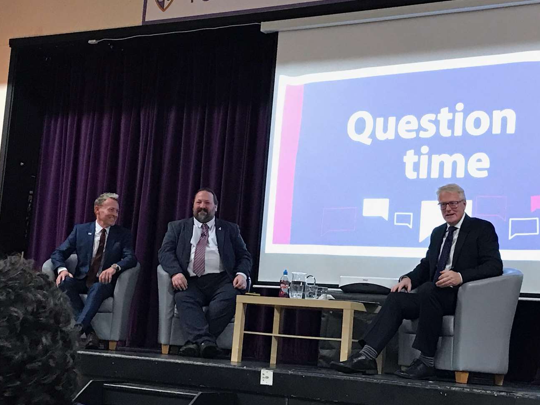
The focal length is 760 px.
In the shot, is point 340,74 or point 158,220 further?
point 158,220

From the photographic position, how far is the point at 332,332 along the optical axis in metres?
4.19

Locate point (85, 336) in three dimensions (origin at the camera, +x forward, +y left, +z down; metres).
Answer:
(4.61, 1.12, 0.82)

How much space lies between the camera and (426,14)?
442cm

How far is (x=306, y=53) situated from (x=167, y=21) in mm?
999

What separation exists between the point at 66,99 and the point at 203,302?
254 cm

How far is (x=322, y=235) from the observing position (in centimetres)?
452

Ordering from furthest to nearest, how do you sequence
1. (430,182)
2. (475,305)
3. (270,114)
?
(270,114) → (430,182) → (475,305)

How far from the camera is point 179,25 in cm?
513

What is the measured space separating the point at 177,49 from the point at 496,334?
330 cm

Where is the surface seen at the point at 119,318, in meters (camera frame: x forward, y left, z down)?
(4.54, 0.90, 0.69)

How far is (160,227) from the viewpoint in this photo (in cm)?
552

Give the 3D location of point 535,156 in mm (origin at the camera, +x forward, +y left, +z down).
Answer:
(3965, -1392, -243)

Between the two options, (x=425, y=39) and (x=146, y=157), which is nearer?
(x=425, y=39)

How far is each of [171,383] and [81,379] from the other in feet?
8.94

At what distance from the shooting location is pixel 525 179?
3.98m

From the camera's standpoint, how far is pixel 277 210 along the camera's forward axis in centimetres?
470

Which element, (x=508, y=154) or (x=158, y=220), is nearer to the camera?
(x=508, y=154)

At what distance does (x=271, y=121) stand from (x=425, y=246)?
1.29 m

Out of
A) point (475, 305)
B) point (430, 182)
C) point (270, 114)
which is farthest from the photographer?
point (270, 114)

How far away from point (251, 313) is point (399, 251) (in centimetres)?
138

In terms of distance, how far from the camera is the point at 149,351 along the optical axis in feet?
15.1

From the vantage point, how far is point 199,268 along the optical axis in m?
4.46
